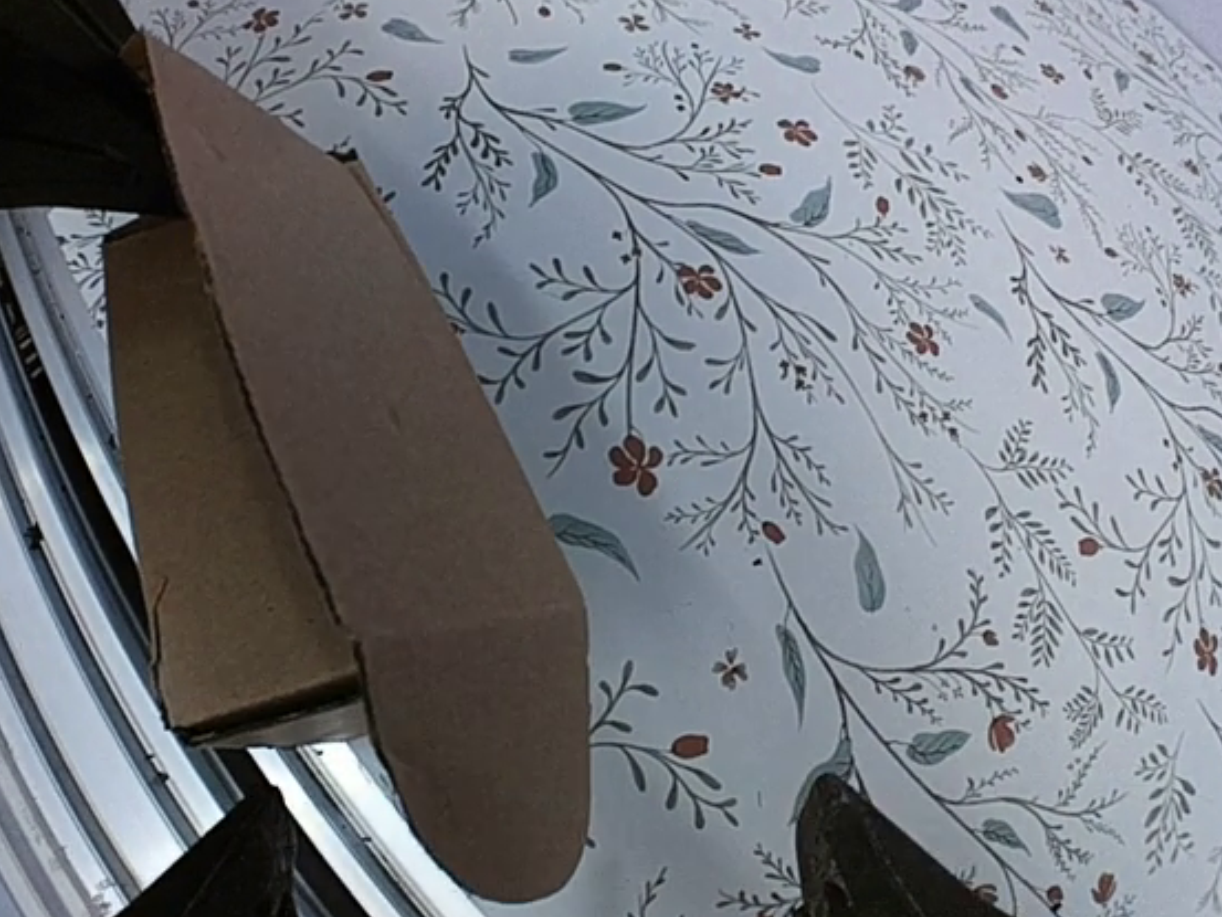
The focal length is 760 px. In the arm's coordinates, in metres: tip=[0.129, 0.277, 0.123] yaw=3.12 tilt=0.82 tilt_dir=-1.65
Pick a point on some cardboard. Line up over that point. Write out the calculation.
Cardboard: pixel (403, 564)
Where the gripper would land: (544, 825)
Offset right in the picture ≈ -0.017 m
Offset up in the picture ≈ 0.033 m
Picture right, in the arm's axes = (cos(yaw), sin(yaw)) = (cos(3.12), sin(3.12)) = (-1.000, 0.022)
Picture up, in the arm's axes = (-sin(yaw), cos(yaw)) = (-0.022, -1.000)
Move = offset right * picture right + offset up * picture up = -0.017 * (-1.000, 0.022) + 0.033 * (-0.022, -1.000) = (0.016, -0.033) m
New position = tip + move = (0.129, 0.277) + (0.016, -0.033) = (0.145, 0.244) m
Distance to move = sqrt(0.016^2 + (-0.033)^2) = 0.037 m
Lined up to begin with (within 0.02 m)? 0.037 >= 0.02, so no
